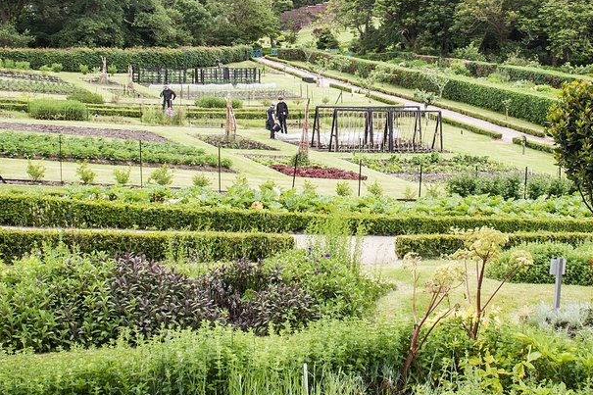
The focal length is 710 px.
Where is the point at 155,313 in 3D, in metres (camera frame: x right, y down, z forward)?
(-1.42, 1.16, 7.43)

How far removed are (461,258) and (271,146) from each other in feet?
55.1

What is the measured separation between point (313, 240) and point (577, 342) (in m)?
4.31

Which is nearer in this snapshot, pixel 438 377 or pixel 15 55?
pixel 438 377

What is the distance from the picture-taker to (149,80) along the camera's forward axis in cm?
4312

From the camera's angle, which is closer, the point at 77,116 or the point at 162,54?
the point at 77,116

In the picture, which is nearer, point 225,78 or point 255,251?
point 255,251

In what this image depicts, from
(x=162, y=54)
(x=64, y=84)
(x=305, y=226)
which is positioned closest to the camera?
(x=305, y=226)

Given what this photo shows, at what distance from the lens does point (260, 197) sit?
13573 mm

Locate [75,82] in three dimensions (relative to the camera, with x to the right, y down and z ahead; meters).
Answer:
(-12.04, -6.34, 39.67)

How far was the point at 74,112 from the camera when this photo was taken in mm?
26191

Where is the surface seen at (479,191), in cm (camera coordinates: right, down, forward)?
(404, -12, 1527)

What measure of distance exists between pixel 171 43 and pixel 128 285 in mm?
54968

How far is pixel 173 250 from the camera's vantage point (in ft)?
36.0

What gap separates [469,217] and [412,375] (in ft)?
22.9

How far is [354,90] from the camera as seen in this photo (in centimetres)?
4027

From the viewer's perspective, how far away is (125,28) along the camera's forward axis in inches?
2268

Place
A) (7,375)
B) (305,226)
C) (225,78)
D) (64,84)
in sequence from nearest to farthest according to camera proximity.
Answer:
(7,375) → (305,226) → (64,84) → (225,78)

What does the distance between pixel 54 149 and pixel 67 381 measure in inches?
532

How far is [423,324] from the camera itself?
6.34m

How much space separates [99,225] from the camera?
41.3 ft

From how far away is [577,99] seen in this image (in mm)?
7751

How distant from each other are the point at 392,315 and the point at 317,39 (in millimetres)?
63418
